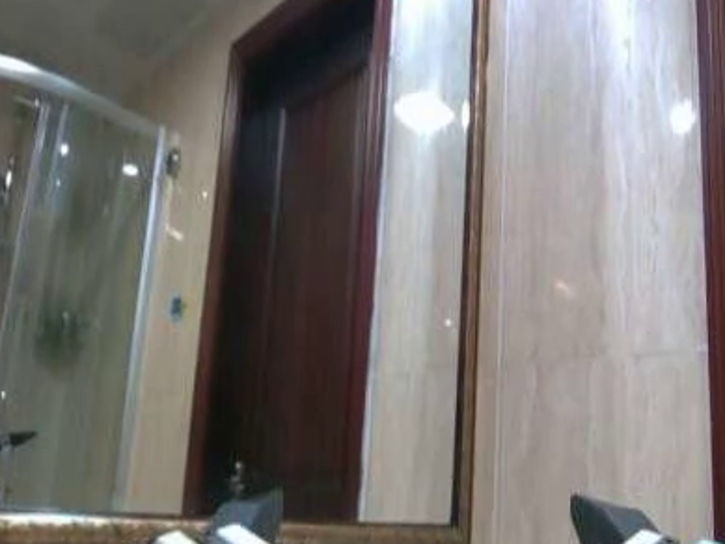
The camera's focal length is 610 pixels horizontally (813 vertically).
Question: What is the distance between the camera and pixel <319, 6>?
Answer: About 1.603 metres.

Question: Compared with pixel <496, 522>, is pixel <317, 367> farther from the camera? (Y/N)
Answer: Y.

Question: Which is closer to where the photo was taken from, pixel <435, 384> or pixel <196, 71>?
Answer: Pixel <435, 384>.

